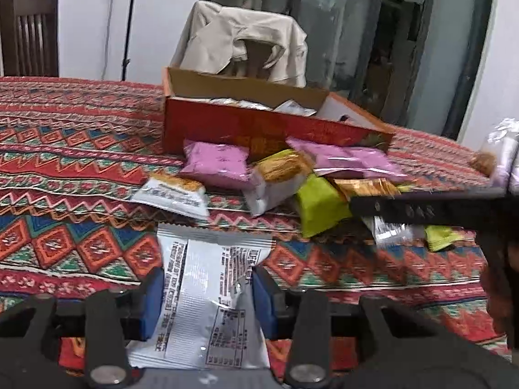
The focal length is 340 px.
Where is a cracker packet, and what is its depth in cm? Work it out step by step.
Location: (170, 193)
Endpoints: (142, 185), (207, 203)
Apparent span = √((207 - 142)² + (203 - 185)²) = 67 px
True span ≈ 5.7 cm
Distance = focal length × true span / apparent span = 340 × 5.7 / 67 = 28.9 cm
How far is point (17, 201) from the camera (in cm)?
27.3
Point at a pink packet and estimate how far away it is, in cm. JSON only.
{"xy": [221, 166], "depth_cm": 35.8}
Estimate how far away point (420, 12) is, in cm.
241.2
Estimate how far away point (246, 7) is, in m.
2.004
